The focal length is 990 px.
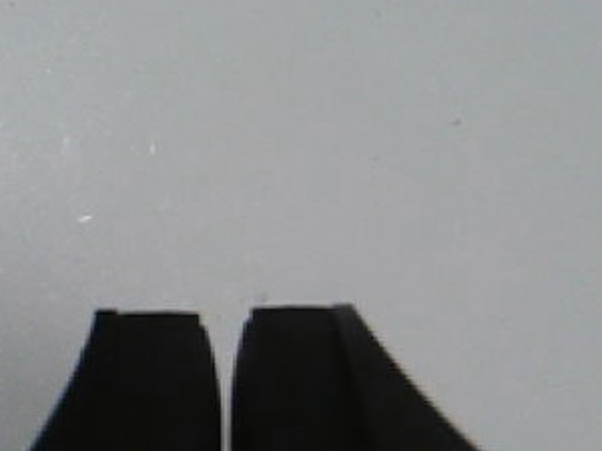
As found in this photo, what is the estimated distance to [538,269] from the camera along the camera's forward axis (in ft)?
1.136

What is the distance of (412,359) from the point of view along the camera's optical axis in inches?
12.73

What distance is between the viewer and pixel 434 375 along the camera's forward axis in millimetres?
322

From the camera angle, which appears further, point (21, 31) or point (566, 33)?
point (566, 33)

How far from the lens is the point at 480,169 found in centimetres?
36.1

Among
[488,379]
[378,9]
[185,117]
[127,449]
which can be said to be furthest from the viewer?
[378,9]

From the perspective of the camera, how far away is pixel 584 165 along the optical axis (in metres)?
0.370

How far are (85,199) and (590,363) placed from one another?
172mm

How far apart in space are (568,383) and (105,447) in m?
0.268

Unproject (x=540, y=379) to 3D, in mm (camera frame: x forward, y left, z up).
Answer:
(328, -74, -48)

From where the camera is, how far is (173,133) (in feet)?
1.131

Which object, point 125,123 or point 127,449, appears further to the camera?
point 125,123

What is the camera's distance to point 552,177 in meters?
0.364

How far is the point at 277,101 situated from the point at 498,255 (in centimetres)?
9.3

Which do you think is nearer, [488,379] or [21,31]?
[488,379]

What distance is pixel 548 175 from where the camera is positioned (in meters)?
0.365

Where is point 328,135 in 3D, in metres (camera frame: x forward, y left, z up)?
(0.356, -0.010, 0.032)

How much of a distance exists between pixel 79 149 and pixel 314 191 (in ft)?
0.271

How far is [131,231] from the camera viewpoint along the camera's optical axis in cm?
32.5

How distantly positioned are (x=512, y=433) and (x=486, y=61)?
0.466 ft

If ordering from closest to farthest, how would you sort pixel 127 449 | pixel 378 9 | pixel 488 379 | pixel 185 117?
pixel 127 449, pixel 488 379, pixel 185 117, pixel 378 9

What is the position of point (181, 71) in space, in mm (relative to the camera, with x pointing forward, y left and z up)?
(358, 44, 57)

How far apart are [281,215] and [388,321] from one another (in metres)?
0.049
